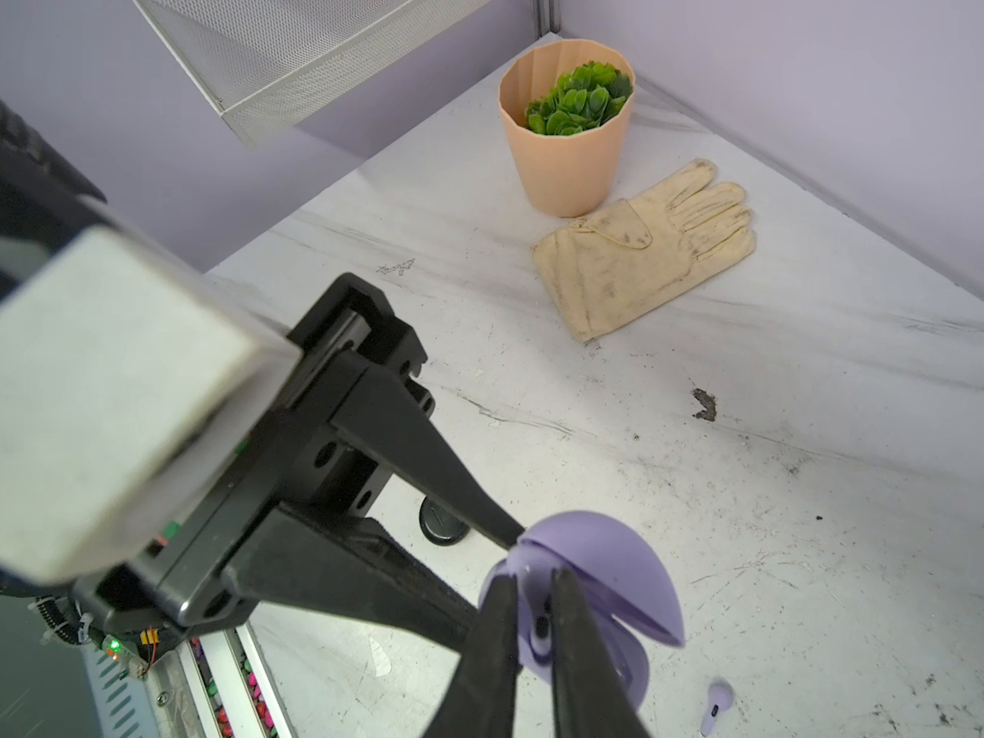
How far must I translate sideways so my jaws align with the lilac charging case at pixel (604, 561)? Right: 2.0 cm
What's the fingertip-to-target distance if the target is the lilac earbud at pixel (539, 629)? 1.5 cm
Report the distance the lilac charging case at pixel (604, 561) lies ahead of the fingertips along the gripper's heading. 0.9 cm
